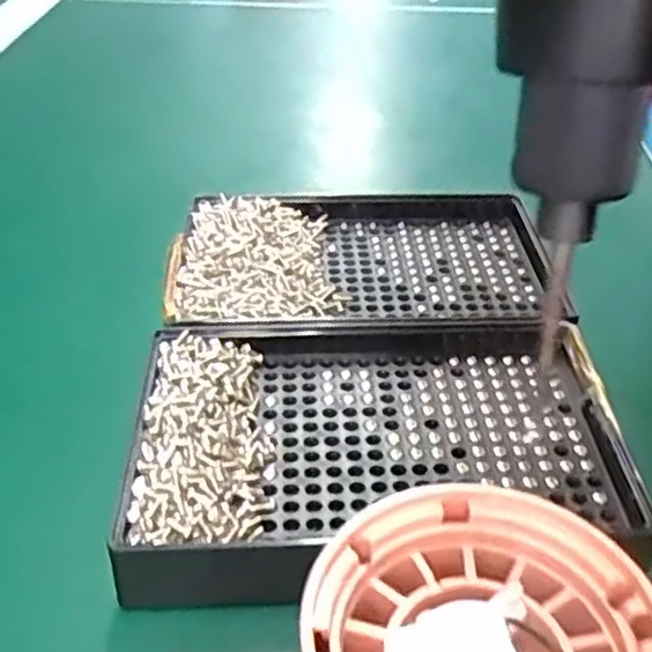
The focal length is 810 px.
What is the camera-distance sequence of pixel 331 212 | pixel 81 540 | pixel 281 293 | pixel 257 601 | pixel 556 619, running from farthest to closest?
pixel 81 540
pixel 331 212
pixel 281 293
pixel 257 601
pixel 556 619

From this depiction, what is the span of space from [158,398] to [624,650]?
0.142 metres

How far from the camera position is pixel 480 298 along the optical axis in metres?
0.289

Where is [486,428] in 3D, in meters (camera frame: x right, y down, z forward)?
(0.047, 0.030, 0.235)

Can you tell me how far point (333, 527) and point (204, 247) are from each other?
0.124 metres

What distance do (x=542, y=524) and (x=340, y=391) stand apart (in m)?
0.103

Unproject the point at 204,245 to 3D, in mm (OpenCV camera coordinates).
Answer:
(-44, -29, 290)

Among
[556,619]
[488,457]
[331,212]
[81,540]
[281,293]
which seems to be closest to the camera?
[556,619]

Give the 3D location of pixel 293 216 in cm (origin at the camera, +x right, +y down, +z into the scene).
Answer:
(-1.3, -4.4, 32.3)

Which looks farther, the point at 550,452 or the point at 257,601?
the point at 550,452

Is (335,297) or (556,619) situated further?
(335,297)

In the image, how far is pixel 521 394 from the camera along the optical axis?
0.248 meters

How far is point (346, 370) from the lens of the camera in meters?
0.255

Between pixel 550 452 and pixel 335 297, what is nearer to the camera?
pixel 550 452

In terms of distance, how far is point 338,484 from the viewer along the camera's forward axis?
0.714 feet

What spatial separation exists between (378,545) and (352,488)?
0.064 m

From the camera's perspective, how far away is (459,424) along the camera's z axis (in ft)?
0.776

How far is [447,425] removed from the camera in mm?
236

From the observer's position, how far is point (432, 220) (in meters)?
0.334

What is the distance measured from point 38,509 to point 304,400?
29.8cm

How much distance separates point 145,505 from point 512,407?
0.112 m

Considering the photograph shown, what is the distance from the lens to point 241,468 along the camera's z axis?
0.218 m

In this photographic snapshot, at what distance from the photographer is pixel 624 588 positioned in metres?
0.144
